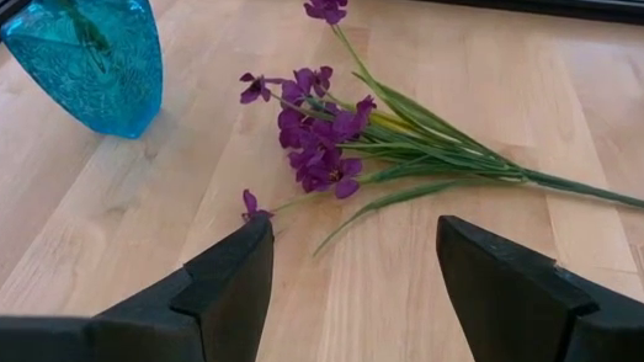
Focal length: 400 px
- What's the distance from my viewpoint to the spot at x=530, y=193?
- 11.1 inches
- what is distance of the spot at x=294, y=298 to the camera
- 9.1 inches
- Find which of the spot at x=174, y=191 and the spot at x=177, y=289 lies farther from the camera.
- the spot at x=174, y=191
- Need the farther of the spot at x=238, y=63 and the spot at x=434, y=276 from the camera.
- the spot at x=238, y=63
- Estimate how far from the lens the spot at x=170, y=30 is.
- 15.4 inches
- Could you work out the distance between the spot at x=174, y=191 and the spot at x=294, y=298?
- 4.5 inches
- Estimate the true distance between the spot at x=177, y=289 and the spot at x=530, y=193.
- 10.8 inches
- Can you measure the spot at x=170, y=30 to the spot at x=238, y=63?
- 3.5 inches
